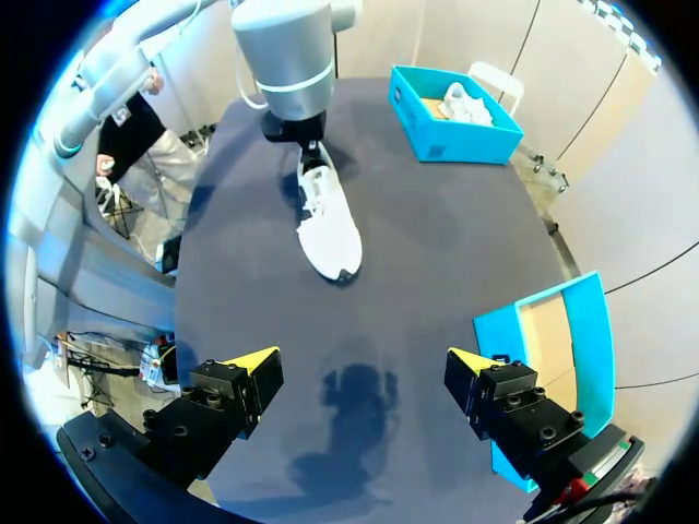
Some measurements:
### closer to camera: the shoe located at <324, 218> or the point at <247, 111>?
the shoe located at <324, 218>

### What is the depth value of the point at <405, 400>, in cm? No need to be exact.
36cm

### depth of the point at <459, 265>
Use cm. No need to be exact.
45cm

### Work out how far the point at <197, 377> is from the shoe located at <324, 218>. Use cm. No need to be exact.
35cm

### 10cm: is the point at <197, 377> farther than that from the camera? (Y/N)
N

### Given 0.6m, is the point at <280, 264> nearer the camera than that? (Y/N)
Y

